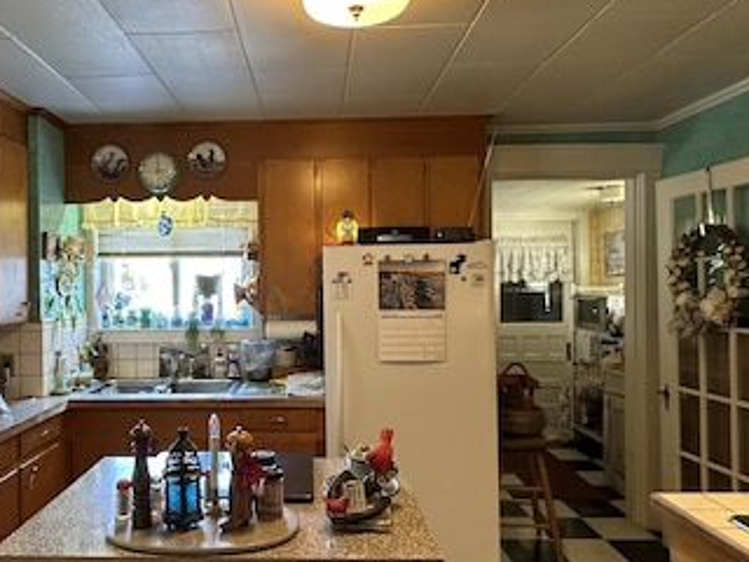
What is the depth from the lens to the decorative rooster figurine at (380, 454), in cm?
175.9
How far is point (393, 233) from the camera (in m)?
3.379
